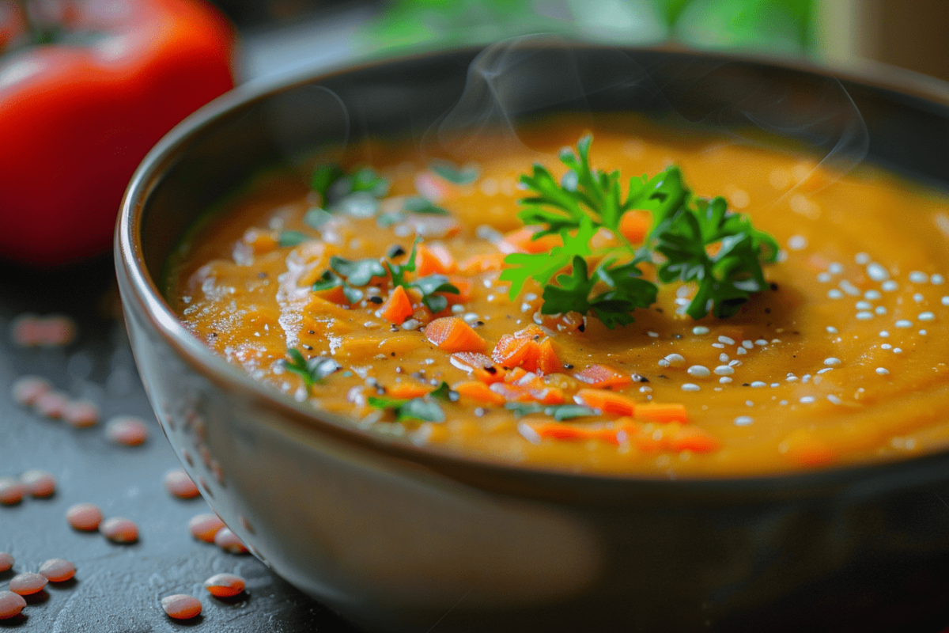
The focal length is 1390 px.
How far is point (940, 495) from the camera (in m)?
0.183
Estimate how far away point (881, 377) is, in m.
0.230
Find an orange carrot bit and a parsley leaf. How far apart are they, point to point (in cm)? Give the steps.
Orange carrot bit: pixel (528, 393), depth ~ 21.7 cm
Parsley leaf: pixel (310, 366), depth ~ 22.2 cm
Difference across the image ~ 3.5 cm
Depth difference = 22.2 - 21.7 = 0.5 cm
Total distance = sqrt(difference across the image**2 + depth difference**2) = sqrt(3.5**2 + 0.5**2) = 3.5 cm
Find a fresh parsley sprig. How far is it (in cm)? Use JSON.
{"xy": [623, 260], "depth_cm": 26.4}
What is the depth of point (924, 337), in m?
0.244
